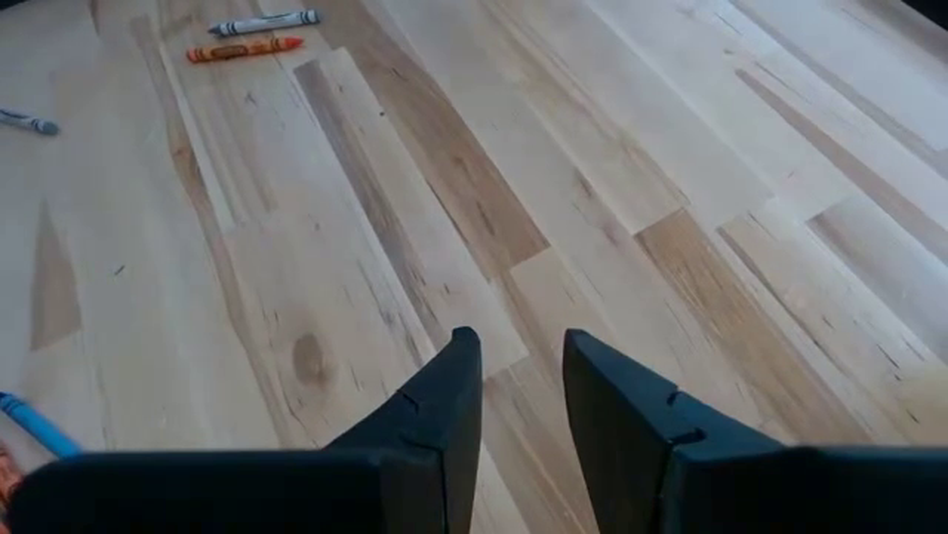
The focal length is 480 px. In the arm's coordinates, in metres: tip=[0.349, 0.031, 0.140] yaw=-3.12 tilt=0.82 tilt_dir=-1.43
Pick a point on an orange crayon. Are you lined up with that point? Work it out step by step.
Orange crayon: pixel (274, 45)
Going straight down, the gripper lands at: (540, 433)
Error right in the image ≈ -0.191 m
Error up in the image ≈ 0.285 m
Image right, in the arm's axes = (cos(yaw), sin(yaw)) = (cos(-3.12), sin(-3.12)) = (-1.000, -0.022)
Image up, in the arm's axes = (-sin(yaw), cos(yaw)) = (0.022, -1.000)
Move = error right × image right + error up × image up = -0.191 × (-1.000, -0.022) + 0.285 × (0.022, -1.000) = (0.197, -0.281) m
Target = tip + move = (0.349, 0.031) + (0.197, -0.281) = (0.546, -0.250) m
Distance to move = √(0.197² + (-0.281)²) = 0.343 m
Lined up (within 0.02 m)? 0.343 ≥ 0.02, so no
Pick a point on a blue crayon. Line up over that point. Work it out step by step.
Blue crayon: pixel (27, 417)
Going straight down, the gripper lands at: (540, 433)
Error right in the image ≈ -0.281 m
Error up in the image ≈ 0.009 m
Image right, in the arm's axes = (cos(yaw), sin(yaw)) = (cos(-3.12), sin(-3.12)) = (-1.000, -0.022)
Image up, in the arm's axes = (-sin(yaw), cos(yaw)) = (0.022, -1.000)
Move = error right × image right + error up × image up = -0.281 × (-1.000, -0.022) + 0.009 × (0.022, -1.000) = (0.281, -0.003) m
Target = tip + move = (0.349, 0.031) + (0.281, -0.003) = (0.630, 0.028) m
Distance to move = √(0.281² + (-0.003)²) = 0.281 m
Already lined up (within 0.02 m)? 0.281 ≥ 0.02, so no
